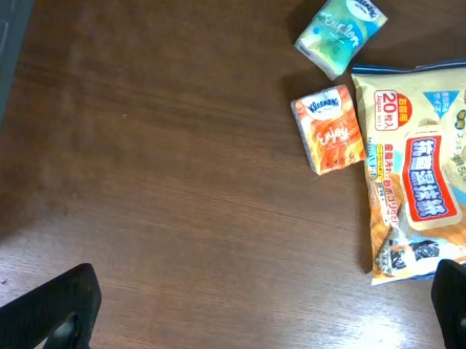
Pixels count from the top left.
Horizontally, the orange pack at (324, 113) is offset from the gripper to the right.
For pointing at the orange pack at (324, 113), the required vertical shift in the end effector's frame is down.
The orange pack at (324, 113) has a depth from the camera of 0.311 meters.
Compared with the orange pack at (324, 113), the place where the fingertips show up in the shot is lower.
